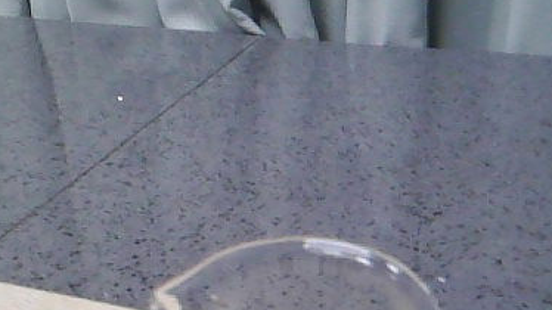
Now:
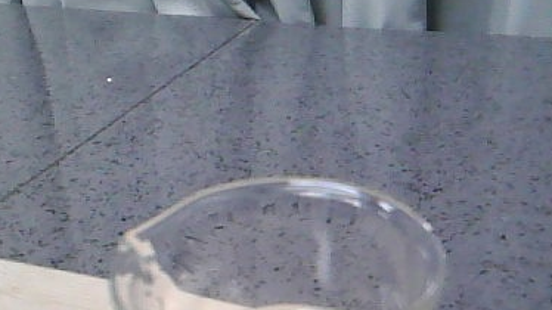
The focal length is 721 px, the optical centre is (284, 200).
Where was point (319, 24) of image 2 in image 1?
[323, 40]
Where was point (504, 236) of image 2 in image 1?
[499, 261]
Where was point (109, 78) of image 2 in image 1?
[120, 97]
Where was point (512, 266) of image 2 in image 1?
[507, 291]
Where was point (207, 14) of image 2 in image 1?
[213, 29]
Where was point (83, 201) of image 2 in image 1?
[98, 224]
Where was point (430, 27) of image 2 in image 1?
[430, 43]
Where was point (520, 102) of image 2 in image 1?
[517, 123]
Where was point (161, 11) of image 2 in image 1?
[168, 25]
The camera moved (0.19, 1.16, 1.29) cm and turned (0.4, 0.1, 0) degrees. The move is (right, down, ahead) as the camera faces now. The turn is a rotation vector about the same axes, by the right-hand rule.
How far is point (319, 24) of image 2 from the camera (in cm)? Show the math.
Match in image 1: (323, 40)
Lens distortion: small
Corrected for the turn = (323, 40) rotated by (-0.4, -0.1, 0) degrees = (322, 45)
Parallax in y = 45 - 24 = 21 px
Pixels from centre = 45 - 200 = -155 px
Depth = (focal length * move down - pixels from centre * move ahead) / parallax = (721 * 1.16 - (-155) * 1.29) / 21 = (836.36 - (-199.95)) / 21 = 1036.31 / 21 = 49.3 cm
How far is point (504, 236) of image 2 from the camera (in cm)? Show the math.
Match in image 1: (499, 261)
Lens distortion: small
Corrected for the turn = (499, 261) rotated by (-0.4, -0.1, 0) degrees = (498, 266)
Parallax in y = 266 - 236 = 30 px
Pixels from centre = 266 - 200 = 66 px
Depth = (focal length * move down - pixels from centre * move ahead) / parallax = (721 * 1.16 - 66 * 1.29) / 30 = (836.36 - 85.14) / 30 = 751.22 / 30 = 25.0 cm
